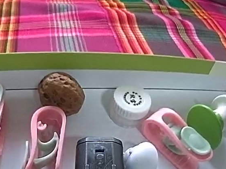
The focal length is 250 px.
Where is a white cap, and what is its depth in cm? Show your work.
Location: (128, 107)
Endpoints: (108, 102), (149, 111)
Span in pixels = sqrt((149 - 108)^2 + (111 - 102)^2) = 42 px
Physical span: about 2.9 cm
Depth = focal length * physical span / span in pixels = 250 * 2.9 / 42 = 17.3 cm
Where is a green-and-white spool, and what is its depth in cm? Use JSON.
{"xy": [214, 121], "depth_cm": 15.3}
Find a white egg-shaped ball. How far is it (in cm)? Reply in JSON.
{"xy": [141, 159], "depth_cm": 13.6}
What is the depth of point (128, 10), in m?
0.287
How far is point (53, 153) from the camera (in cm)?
14.1
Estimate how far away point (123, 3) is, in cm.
29.5
